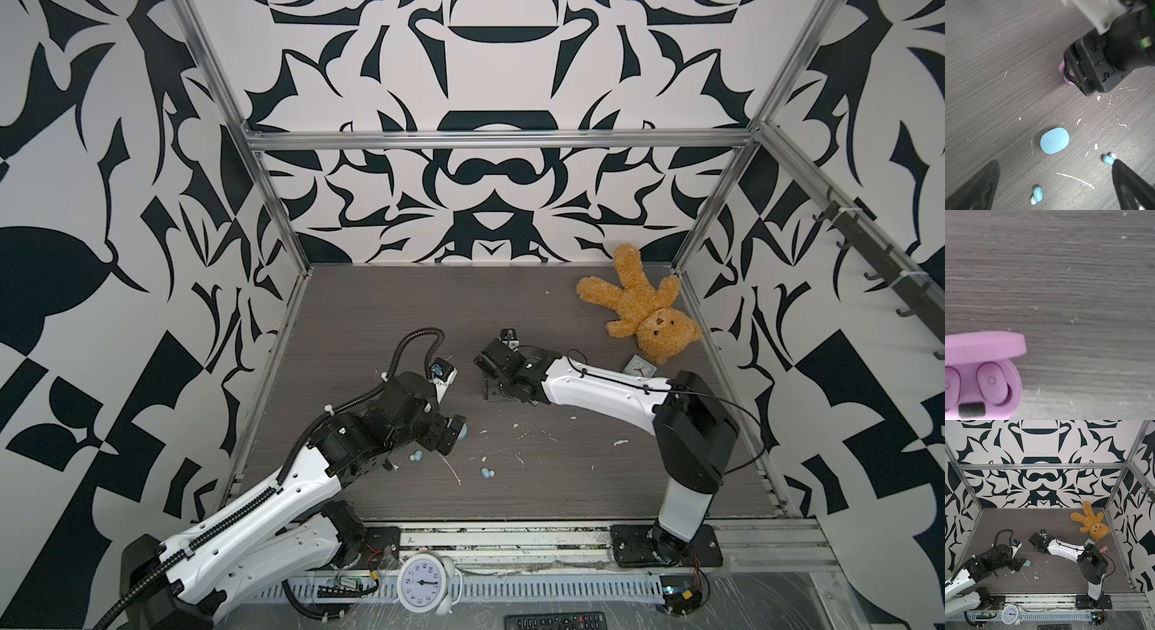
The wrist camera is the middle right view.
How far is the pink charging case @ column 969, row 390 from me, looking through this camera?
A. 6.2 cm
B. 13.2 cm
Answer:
B
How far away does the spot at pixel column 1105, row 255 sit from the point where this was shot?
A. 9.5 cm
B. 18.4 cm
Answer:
B
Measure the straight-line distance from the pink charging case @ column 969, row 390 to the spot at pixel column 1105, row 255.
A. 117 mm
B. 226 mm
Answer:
A
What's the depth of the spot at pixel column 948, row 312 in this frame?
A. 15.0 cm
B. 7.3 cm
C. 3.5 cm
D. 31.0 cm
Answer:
A
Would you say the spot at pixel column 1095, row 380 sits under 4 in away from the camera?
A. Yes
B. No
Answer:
B
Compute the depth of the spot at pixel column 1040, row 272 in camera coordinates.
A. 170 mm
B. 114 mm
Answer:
A
